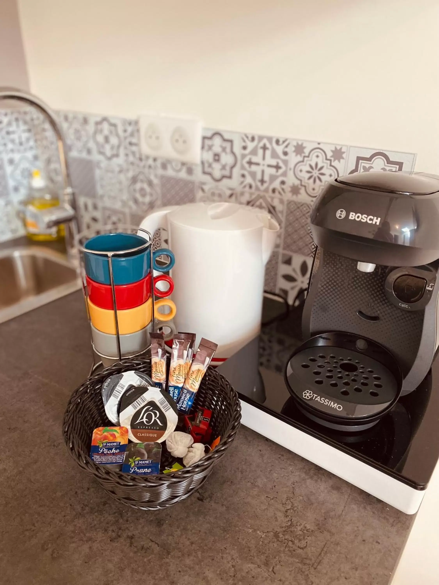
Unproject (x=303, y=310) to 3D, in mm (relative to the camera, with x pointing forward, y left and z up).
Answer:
(692, -129, -28)

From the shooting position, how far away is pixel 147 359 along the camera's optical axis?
63 cm

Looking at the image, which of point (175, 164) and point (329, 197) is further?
point (175, 164)

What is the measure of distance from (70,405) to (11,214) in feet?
2.80

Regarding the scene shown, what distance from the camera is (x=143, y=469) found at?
20.8 inches

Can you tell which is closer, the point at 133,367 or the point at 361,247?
the point at 361,247

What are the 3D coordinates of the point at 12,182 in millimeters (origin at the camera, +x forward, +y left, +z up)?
(1196, 552, 293)

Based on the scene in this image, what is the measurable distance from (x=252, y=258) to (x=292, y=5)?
1.38 ft

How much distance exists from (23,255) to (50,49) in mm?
515

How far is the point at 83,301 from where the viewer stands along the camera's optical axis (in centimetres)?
98

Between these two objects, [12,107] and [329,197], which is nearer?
[329,197]

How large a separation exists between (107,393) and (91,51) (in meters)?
0.81

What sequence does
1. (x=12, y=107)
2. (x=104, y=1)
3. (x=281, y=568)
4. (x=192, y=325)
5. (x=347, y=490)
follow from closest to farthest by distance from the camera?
(x=281, y=568) → (x=347, y=490) → (x=192, y=325) → (x=104, y=1) → (x=12, y=107)

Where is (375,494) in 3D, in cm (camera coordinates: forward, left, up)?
(55, -19, -25)

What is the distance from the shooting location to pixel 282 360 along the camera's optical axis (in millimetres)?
725

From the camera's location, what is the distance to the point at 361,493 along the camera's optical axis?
560mm

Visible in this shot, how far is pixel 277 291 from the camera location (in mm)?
948

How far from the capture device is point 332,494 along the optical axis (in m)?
0.56

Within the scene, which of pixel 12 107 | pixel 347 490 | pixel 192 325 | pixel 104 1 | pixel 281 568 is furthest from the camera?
pixel 12 107

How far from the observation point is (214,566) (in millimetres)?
476

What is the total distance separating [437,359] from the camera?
28.5 inches

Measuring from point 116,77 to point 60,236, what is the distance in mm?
477

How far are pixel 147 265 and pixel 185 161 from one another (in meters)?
0.39
